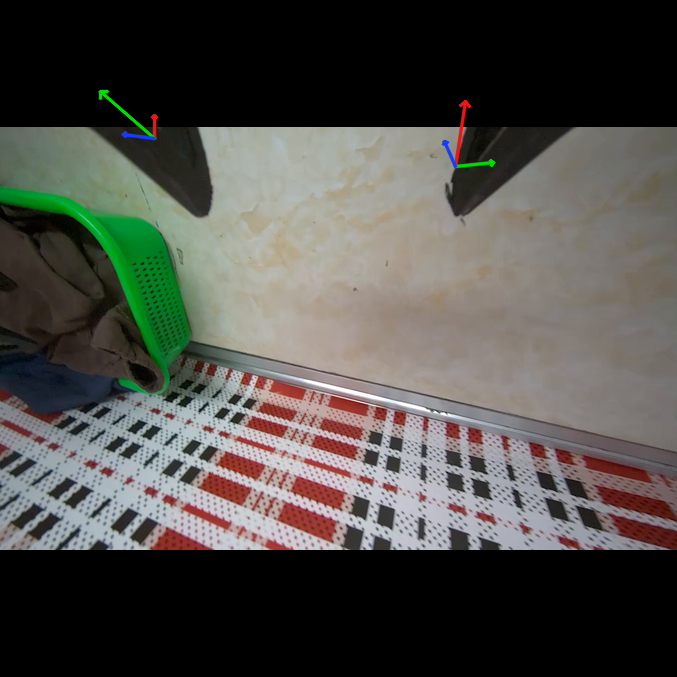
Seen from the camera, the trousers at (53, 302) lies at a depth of 13 inches.
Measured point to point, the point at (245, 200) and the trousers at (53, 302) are 12 inches apart.
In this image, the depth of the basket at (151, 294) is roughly 13 inches.
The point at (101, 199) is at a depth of 14 inches.
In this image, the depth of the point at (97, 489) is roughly 12 inches.
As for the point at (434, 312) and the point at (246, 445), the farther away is the point at (246, 445).
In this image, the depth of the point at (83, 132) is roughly 13 inches.
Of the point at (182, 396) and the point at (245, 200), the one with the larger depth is the point at (182, 396).
